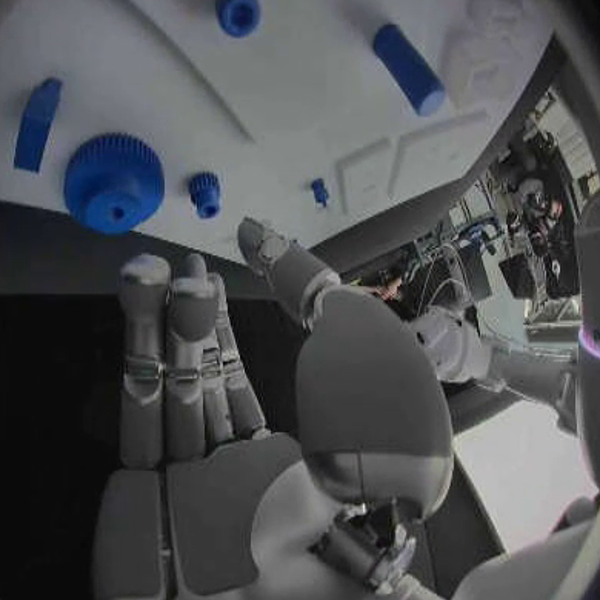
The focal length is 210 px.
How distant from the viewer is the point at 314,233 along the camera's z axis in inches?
11.85

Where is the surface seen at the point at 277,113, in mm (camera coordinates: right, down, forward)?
(-10, -83, 98)

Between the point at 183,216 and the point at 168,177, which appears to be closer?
the point at 168,177

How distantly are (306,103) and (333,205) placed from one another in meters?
0.148

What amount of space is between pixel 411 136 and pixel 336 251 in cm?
29.9

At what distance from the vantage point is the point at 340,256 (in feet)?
1.648

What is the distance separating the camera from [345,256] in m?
0.523

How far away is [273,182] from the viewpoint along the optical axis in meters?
0.164

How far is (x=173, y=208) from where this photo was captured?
0.444ft

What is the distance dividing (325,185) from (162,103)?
15.7 cm

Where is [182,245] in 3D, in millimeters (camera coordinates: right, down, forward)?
(-120, -47, 188)

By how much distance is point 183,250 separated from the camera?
0.647 feet

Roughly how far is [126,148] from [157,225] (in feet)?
0.271

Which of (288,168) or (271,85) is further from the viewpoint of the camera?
(288,168)

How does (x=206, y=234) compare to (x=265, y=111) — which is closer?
(x=265, y=111)

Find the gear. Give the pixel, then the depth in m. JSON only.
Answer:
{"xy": [113, 182], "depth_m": 0.070}

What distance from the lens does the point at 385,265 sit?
5.493 feet

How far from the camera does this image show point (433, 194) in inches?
12.62
